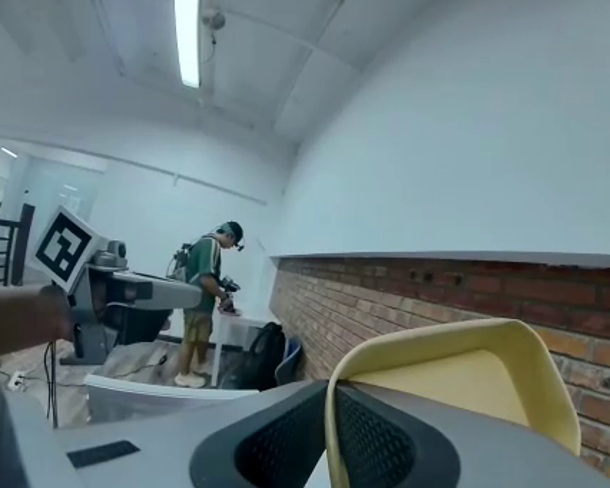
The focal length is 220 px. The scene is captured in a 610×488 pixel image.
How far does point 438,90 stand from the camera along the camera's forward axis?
26.75 inches

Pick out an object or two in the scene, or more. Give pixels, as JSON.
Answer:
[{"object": "container", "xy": [471, 371]}]

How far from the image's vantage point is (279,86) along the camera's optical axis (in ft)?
7.65

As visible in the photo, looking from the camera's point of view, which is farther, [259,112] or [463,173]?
[259,112]

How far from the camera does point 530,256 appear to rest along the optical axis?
31.4cm

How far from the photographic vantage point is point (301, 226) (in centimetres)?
182.5

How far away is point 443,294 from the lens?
600mm

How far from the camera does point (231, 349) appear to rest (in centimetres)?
273.0

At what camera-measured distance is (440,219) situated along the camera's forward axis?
54.2 centimetres

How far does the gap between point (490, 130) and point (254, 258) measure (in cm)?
282.6

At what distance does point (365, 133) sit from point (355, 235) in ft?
2.15

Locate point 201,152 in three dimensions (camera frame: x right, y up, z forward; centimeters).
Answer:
(-139.3, 123.0, 277.3)

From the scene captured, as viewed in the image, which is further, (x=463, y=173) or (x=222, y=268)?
(x=222, y=268)

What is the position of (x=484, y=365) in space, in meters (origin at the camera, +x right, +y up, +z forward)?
(0.127, -0.085, 0.107)

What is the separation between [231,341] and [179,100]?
133.01 inches

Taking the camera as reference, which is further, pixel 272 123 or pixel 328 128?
pixel 272 123

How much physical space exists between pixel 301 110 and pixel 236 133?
3.281ft

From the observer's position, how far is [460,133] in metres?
0.54
